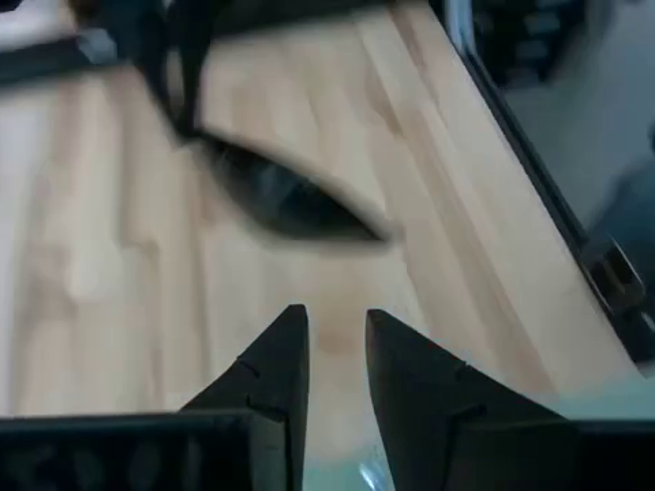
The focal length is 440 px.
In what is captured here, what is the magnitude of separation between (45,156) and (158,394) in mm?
321

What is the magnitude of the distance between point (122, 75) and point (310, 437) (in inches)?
19.19

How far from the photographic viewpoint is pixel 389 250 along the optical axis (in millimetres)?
402

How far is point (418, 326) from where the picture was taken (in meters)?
0.366

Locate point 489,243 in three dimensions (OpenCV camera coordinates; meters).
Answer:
(0.142, -0.002, 0.400)

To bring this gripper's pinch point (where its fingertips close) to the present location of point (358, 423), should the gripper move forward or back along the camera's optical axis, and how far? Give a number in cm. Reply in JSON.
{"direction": "forward", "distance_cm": 22.1}

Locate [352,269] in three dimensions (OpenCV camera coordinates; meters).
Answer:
(0.022, 0.021, 0.395)

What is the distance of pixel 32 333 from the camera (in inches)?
14.90

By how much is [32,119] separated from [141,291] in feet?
0.978

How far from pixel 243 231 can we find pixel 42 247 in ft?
0.671

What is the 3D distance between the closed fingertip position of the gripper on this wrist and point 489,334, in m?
0.283

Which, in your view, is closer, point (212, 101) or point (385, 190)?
point (385, 190)

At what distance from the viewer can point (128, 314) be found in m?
0.383

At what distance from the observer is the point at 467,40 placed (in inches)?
20.76

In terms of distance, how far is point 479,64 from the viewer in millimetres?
516

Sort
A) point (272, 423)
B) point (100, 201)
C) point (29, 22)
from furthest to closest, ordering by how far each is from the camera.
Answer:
point (29, 22)
point (100, 201)
point (272, 423)

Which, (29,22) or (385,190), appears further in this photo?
(29,22)

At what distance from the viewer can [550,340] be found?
1.162 ft

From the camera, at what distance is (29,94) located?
1.765 feet

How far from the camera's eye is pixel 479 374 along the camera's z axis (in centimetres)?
7.4

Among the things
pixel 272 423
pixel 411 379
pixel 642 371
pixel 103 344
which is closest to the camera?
pixel 272 423

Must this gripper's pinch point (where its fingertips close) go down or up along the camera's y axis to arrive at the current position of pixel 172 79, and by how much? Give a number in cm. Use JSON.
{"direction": "up", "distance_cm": 9.2}

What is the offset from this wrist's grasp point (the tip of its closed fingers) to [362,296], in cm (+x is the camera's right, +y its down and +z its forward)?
(2.6, 2.4, 27.2)

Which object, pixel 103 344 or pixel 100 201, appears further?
pixel 100 201

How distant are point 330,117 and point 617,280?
308 mm

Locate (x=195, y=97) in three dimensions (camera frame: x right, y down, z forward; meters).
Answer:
(-0.058, -0.065, 0.192)

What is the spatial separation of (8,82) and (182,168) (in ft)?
0.978
